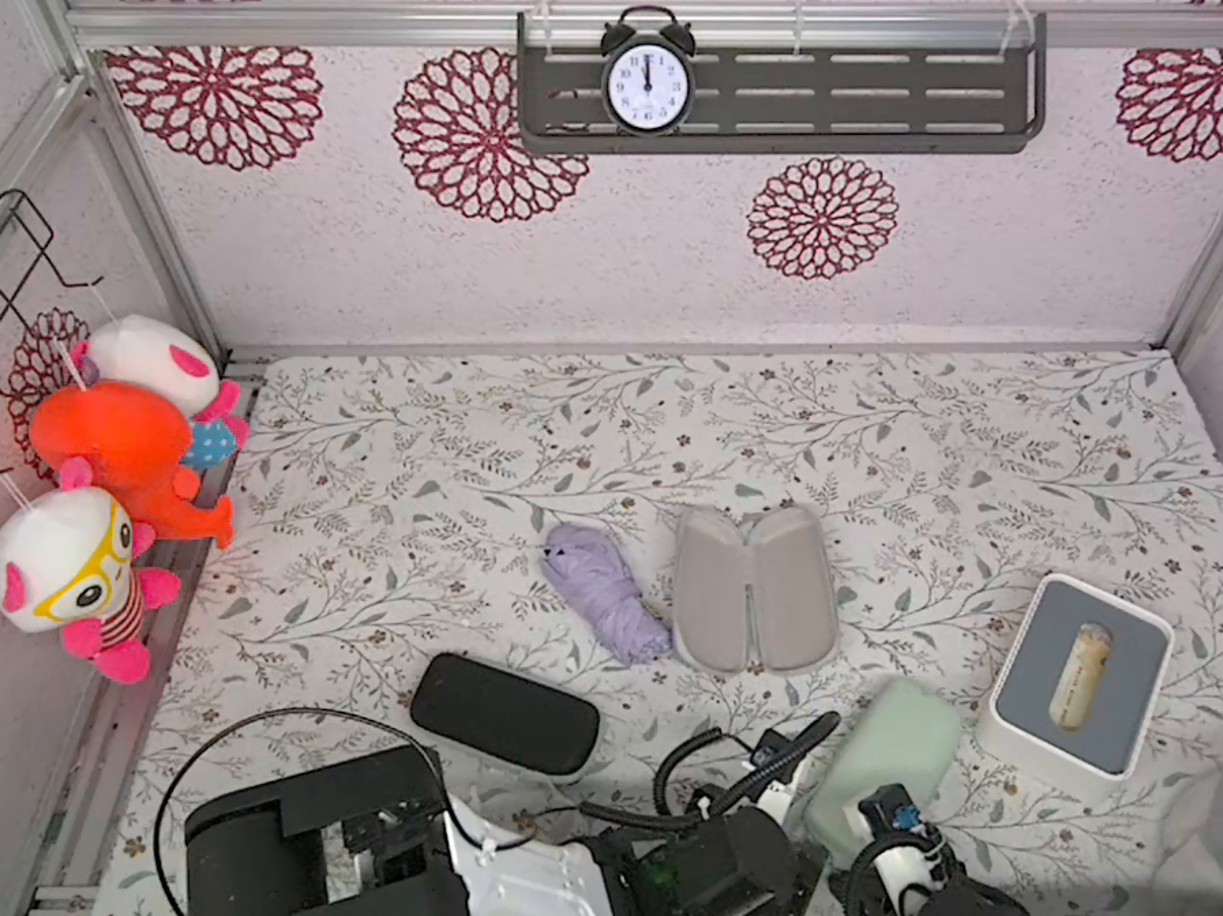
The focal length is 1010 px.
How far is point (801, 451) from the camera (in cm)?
114.7
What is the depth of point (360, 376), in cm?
122.2
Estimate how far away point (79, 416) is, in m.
0.908
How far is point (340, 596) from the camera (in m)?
1.023
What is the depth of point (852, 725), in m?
0.921
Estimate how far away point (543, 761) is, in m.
0.879
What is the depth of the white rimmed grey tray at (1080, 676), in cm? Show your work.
Actual size ~ 13.5 cm
Opposite edges: (1006, 645), (1153, 706)
Apparent size = sqrt((1153 - 1006)**2 + (706 - 645)**2) = 159 px
Depth = focal length * actual size / apparent size = 1010 * 13.5 / 159 = 85.8 cm
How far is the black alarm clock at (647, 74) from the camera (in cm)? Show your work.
Actual size ~ 12.6 cm
Opposite edges: (647, 8), (647, 139)
Apparent size = 139 - 8 = 131 px
Depth = focal length * actual size / apparent size = 1010 * 12.6 / 131 = 97.1 cm
